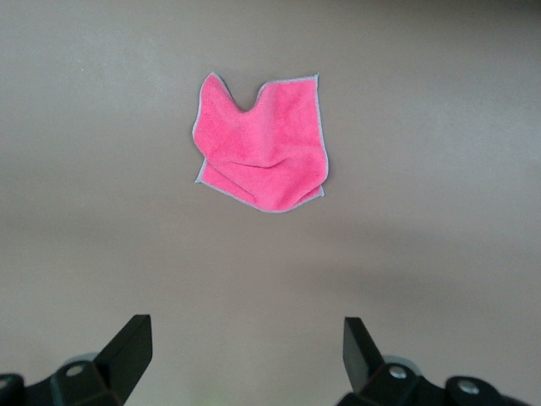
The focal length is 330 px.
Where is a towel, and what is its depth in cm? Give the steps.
Position in the image: (264, 152)
Endpoints: (194, 141), (323, 143)
Size in the image = √((323 − 194)² + (143 − 141)²) = 129 px
True size ≈ 21.3 cm
Depth = focal length × true size / size in the image = 330 × 21.3 / 129 = 54.5 cm
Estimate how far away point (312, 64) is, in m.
0.52
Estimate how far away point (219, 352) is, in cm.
62.9
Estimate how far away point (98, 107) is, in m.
0.54
